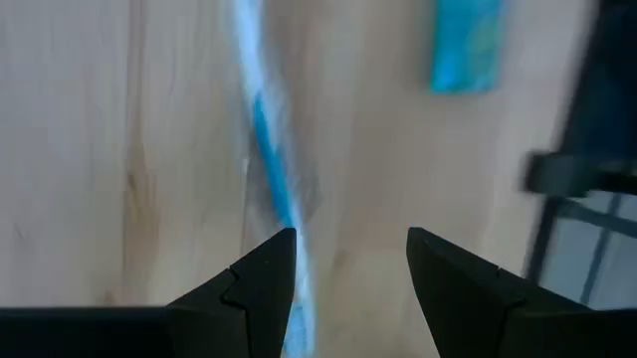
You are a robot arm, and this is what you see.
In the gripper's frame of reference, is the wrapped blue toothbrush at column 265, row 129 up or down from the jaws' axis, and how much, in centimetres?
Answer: up by 3.0 centimetres
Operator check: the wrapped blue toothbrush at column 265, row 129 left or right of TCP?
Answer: left
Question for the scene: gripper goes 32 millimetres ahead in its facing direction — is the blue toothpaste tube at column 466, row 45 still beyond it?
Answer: yes
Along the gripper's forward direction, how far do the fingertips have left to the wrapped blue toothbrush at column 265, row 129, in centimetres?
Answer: 3.9 centimetres
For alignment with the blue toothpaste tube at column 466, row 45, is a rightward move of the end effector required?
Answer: yes
